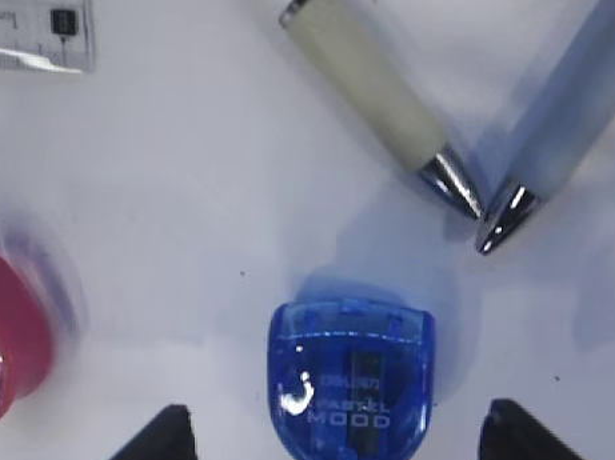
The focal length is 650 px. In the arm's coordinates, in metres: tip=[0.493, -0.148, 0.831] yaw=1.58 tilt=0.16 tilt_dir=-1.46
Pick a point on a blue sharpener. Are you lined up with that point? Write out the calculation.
Blue sharpener: pixel (351, 388)
Spot straight below the gripper: (345, 365)
Gap right in the image ≈ 0.001 m
Gap up in the image ≈ -0.005 m
Image right, in the arm's axes = (cos(yaw), sin(yaw)) = (cos(1.58), sin(1.58)) = (-0.009, 1.000)
Image up, in the arm's axes = (-sin(yaw), cos(yaw)) = (-1.000, -0.009)
Move = gap right × image right + gap up × image up = 0.001 × (-0.009, 1.000) + (-0.005) × (-1.000, -0.009) = (0.005, 0.001) m
New position = tip + move = (0.493, -0.148) + (0.005, 0.001) = (0.498, -0.147) m
Length of the move = √(0.005² + 0.001²) = 0.005 m
Lined up (within 0.02 m)? 0.005 < 0.02, so yes
